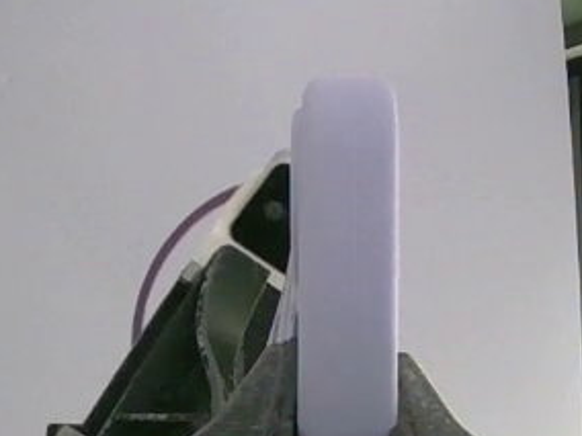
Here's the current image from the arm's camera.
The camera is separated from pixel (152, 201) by 0.88 metres.
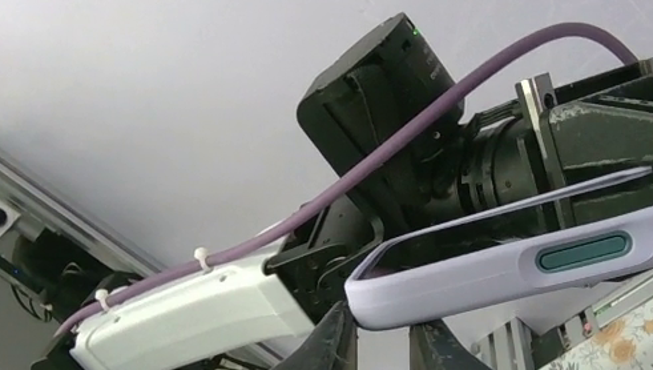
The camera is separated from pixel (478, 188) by 0.26 metres.
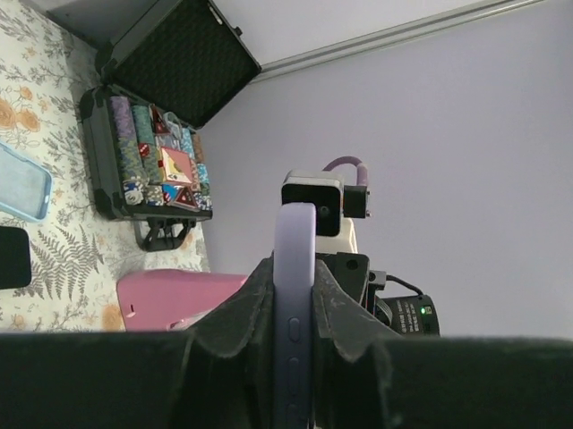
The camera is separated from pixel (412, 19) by 0.85 metres.
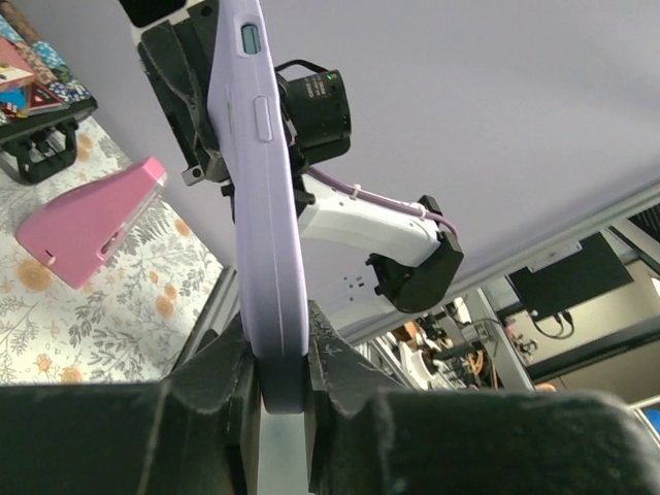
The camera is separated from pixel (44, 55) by 0.67 metres.
